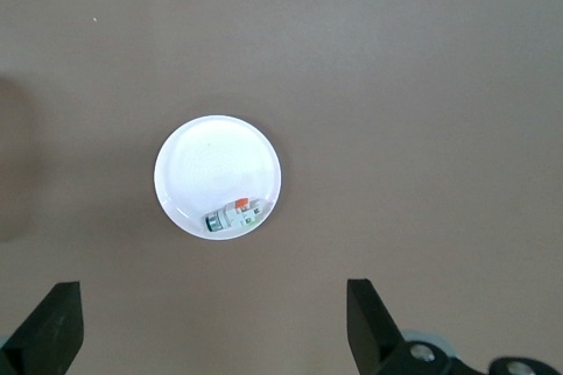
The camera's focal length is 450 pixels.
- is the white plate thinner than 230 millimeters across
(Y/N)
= Y.
